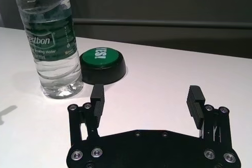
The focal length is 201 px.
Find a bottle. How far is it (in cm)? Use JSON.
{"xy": [48, 28], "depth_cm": 24.9}
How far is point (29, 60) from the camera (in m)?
0.42
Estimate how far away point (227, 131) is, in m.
0.13
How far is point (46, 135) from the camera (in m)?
0.25
